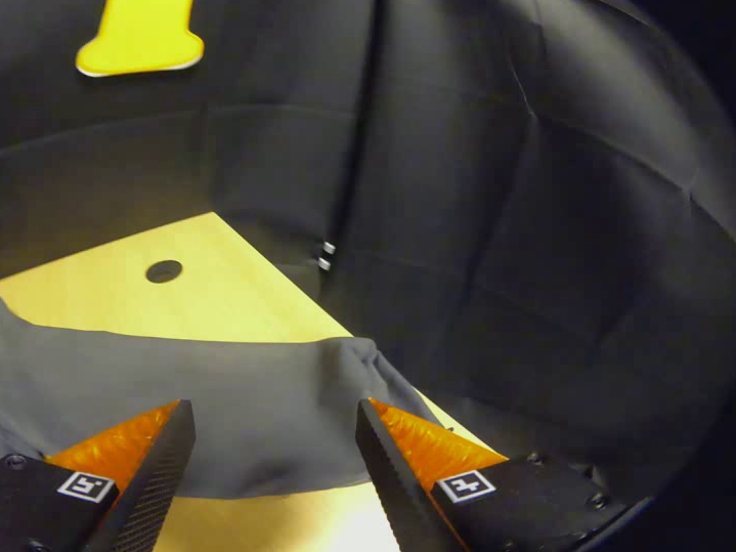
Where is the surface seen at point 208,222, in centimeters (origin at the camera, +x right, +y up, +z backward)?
(-26.9, 10.5, -50.6)

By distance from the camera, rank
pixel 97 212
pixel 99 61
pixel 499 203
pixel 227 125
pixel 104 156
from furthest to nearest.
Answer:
pixel 499 203 → pixel 227 125 → pixel 97 212 → pixel 104 156 → pixel 99 61

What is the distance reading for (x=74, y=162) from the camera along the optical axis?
274 mm

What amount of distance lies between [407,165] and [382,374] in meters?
0.436

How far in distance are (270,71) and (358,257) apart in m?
0.451

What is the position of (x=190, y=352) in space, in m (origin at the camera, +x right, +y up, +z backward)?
(-0.172, -0.091, -0.285)

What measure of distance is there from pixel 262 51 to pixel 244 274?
0.391 m

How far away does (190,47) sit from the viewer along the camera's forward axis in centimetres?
28.5

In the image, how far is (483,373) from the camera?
0.732 meters

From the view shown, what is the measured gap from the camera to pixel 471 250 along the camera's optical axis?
2.039 feet

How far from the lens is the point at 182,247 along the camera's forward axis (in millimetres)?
433

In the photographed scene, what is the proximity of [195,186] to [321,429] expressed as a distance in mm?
463

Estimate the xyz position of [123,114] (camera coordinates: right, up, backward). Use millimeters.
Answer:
(-299, 245, -286)

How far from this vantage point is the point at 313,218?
66.5 centimetres

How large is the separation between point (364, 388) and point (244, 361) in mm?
122

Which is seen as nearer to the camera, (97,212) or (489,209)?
(97,212)

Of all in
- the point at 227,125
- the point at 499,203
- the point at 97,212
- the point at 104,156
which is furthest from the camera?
the point at 499,203

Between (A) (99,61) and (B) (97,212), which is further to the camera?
(B) (97,212)

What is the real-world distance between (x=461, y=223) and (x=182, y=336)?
51.3 centimetres

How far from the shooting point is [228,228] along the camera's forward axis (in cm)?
50.3

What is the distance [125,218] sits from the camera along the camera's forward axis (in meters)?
0.405

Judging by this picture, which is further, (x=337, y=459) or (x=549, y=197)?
(x=549, y=197)

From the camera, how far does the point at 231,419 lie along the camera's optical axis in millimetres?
239
